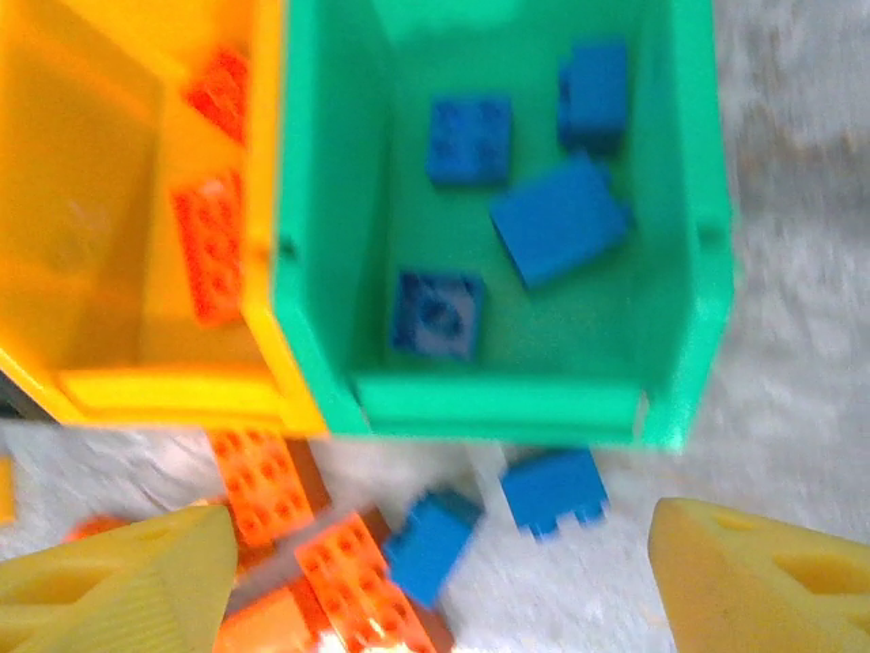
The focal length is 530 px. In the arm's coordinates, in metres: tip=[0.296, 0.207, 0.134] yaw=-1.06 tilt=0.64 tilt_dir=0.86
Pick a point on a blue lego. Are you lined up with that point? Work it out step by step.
Blue lego: pixel (558, 483)
Spot straight below the gripper: (507, 469)
Error right in the picture ≈ 0.017 m
Error up in the picture ≈ -0.005 m
Picture right, in the arm's axes = (cos(yaw), sin(yaw)) = (cos(-1.06), sin(-1.06)) = (0.489, -0.872)
Picture up, in the arm's axes = (-sin(yaw), cos(yaw)) = (0.872, 0.489)
Move = error right · picture right + error up · picture up = 0.017 · (0.489, -0.872) + (-0.005) · (0.872, 0.489) = (0.004, -0.017) m
Goal = tip + move = (0.296, 0.207) + (0.004, -0.017) = (0.300, 0.190) m
Length of the move = √(0.004² + (-0.017)²) = 0.017 m
Lined up (within 0.02 m)? 0.017 < 0.02, so yes
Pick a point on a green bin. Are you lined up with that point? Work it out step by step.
Green bin: pixel (600, 357)
Spot straight below the gripper: (507, 469)
Error right in the picture ≈ 0.033 m
Error up in the picture ≈ 0.039 m
Picture right, in the arm's axes = (cos(yaw), sin(yaw)) = (cos(-1.06), sin(-1.06)) = (0.489, -0.872)
Picture up, in the arm's axes = (-sin(yaw), cos(yaw)) = (0.872, 0.489)
Move = error right · picture right + error up · picture up = 0.033 · (0.489, -0.872) + 0.039 · (0.872, 0.489) = (0.050, -0.010) m
Goal = tip + move = (0.296, 0.207) + (0.050, -0.010) = (0.346, 0.197) m
Length of the move = √(0.050² + (-0.010)²) = 0.051 m
Lined up (within 0.02 m)? 0.051 ≥ 0.02, so no
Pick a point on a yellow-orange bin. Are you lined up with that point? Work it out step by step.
Yellow-orange bin: pixel (103, 340)
Spot straight below the gripper: (507, 469)
Error right in the picture ≈ -0.171 m
Error up in the picture ≈ 0.052 m
Picture right, in the arm's axes = (cos(yaw), sin(yaw)) = (cos(-1.06), sin(-1.06)) = (0.489, -0.872)
Picture up, in the arm's axes = (-sin(yaw), cos(yaw)) = (0.872, 0.489)
Move = error right · picture right + error up · picture up = -0.171 · (0.489, -0.872) + 0.052 · (0.872, 0.489) = (-0.038, 0.175) m
Goal = tip + move = (0.296, 0.207) + (-0.038, 0.175) = (0.258, 0.382) m
Length of the move = √((-0.038)² + 0.175²) = 0.179 m
Lined up (within 0.02 m)? 0.179 ≥ 0.02, so no
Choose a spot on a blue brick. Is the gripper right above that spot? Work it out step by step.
Blue brick: pixel (469, 136)
Spot straight below the gripper: (507, 469)
Error right in the picture ≈ -0.010 m
Error up in the picture ≈ 0.124 m
Picture right, in the arm's axes = (cos(yaw), sin(yaw)) = (cos(-1.06), sin(-1.06)) = (0.489, -0.872)
Picture up, in the arm's axes = (-sin(yaw), cos(yaw)) = (0.872, 0.489)
Move = error right · picture right + error up · picture up = -0.010 · (0.489, -0.872) + 0.124 · (0.872, 0.489) = (0.103, 0.069) m
Goal = tip + move = (0.296, 0.207) + (0.103, 0.069) = (0.399, 0.276) m
Length of the move = √(0.103² + 0.069²) = 0.124 m
Lined up (within 0.02 m)? 0.124 ≥ 0.02, so no
